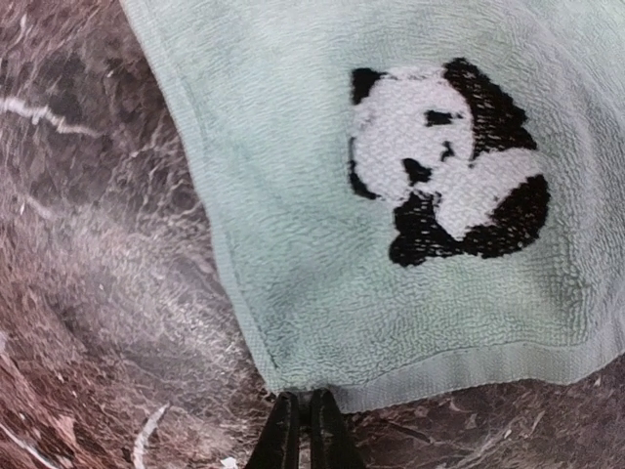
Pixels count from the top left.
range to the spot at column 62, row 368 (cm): 10
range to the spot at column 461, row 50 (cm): 7
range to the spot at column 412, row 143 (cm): 8
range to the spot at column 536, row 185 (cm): 7
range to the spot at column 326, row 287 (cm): 9
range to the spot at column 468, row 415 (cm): 9
